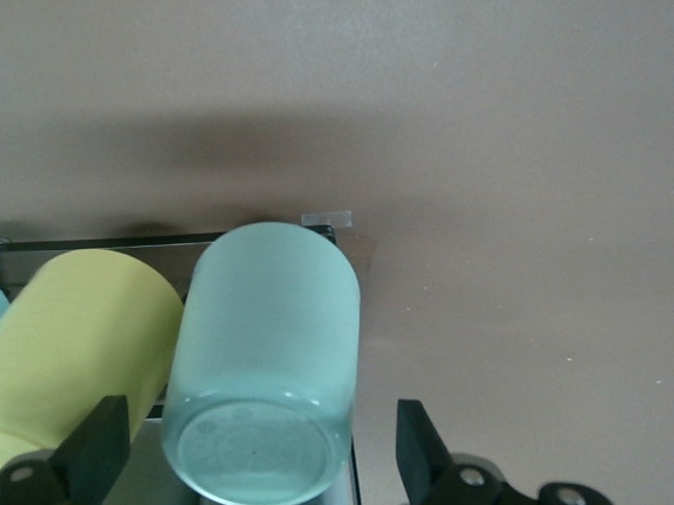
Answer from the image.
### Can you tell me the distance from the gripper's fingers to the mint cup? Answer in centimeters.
3.8 cm.

